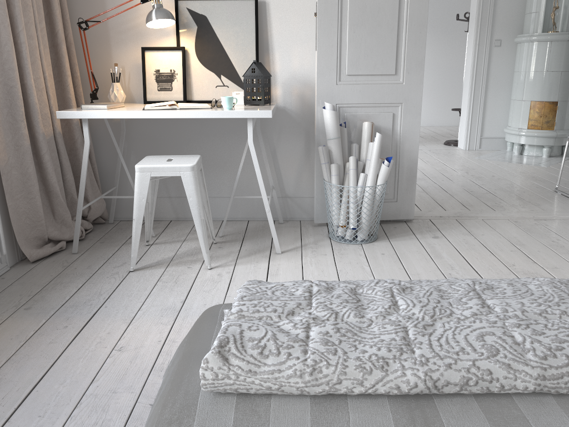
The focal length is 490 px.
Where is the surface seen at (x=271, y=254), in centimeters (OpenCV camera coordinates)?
(-7, 24, 269)

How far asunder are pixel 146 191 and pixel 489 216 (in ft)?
7.50

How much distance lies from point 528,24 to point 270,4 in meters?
3.87

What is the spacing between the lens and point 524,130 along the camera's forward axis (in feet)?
18.5

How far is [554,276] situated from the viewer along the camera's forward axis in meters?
2.39

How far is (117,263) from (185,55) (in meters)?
1.31

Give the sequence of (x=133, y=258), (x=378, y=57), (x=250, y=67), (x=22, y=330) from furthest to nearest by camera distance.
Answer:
(x=378, y=57), (x=250, y=67), (x=133, y=258), (x=22, y=330)

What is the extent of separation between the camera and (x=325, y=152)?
287cm

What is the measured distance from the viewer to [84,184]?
2625 mm

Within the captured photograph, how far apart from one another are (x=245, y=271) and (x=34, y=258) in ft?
3.69

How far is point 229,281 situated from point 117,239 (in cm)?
96

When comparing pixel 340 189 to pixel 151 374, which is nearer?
pixel 151 374

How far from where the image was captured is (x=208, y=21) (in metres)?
2.94

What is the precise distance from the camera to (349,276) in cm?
241

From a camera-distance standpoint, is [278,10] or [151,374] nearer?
[151,374]

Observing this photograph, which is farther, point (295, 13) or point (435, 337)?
point (295, 13)

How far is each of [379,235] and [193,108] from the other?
1.33 meters

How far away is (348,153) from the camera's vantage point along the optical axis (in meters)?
2.99

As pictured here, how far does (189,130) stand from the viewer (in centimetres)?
317

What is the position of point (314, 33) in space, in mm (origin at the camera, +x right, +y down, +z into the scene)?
(184, -1086, 2997)

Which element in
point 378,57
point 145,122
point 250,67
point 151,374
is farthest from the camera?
point 145,122

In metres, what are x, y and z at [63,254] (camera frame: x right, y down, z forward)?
(-1.22, 0.24, 2.71)

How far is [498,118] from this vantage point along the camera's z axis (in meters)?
6.08
